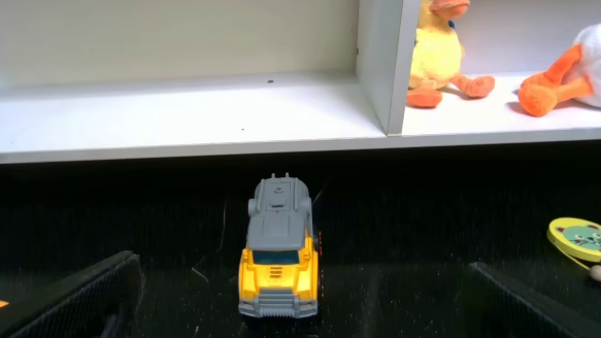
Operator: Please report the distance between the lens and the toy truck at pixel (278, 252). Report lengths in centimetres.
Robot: ~22.5 centimetres
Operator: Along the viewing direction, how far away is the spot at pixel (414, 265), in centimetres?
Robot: ~29.1 centimetres
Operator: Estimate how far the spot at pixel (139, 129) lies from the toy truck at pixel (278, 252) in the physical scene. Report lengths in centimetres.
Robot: ~20.2 centimetres
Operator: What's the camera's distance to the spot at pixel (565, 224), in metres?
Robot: ~0.307 metres
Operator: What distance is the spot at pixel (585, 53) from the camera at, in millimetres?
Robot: ~305 millimetres
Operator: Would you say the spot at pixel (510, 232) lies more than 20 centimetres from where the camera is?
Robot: yes
